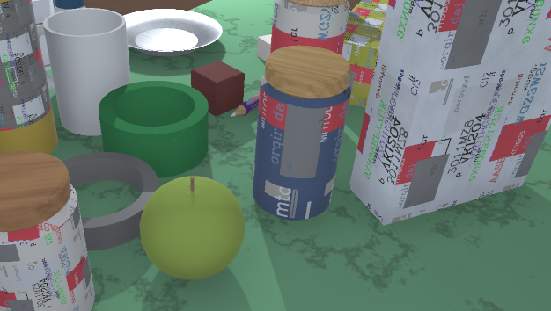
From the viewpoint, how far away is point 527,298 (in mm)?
385

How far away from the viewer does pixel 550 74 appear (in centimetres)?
41.9

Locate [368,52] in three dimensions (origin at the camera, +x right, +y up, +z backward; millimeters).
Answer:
(102, 114, -568)

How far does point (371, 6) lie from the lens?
68.1 centimetres

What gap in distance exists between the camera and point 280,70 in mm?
365

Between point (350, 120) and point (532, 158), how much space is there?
18.6cm

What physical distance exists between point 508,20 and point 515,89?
0.226 ft

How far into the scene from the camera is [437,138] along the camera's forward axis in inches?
15.83

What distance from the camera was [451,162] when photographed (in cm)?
42.9

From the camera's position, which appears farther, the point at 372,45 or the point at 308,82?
the point at 372,45

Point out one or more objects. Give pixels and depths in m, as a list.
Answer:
- block [219,86]: 0.542 m
- mug [85,63]: 0.467 m
- jar [299,130]: 0.375 m

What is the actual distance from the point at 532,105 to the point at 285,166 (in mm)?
215

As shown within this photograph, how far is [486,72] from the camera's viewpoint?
0.383 m

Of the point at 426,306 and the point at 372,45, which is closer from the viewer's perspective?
the point at 426,306

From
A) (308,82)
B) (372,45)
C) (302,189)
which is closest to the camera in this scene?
(308,82)

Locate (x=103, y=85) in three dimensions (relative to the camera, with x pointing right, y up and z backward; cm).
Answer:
(-16.5, 6.7, -48.6)

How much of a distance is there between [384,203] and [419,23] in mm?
152

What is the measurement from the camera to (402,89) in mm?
381
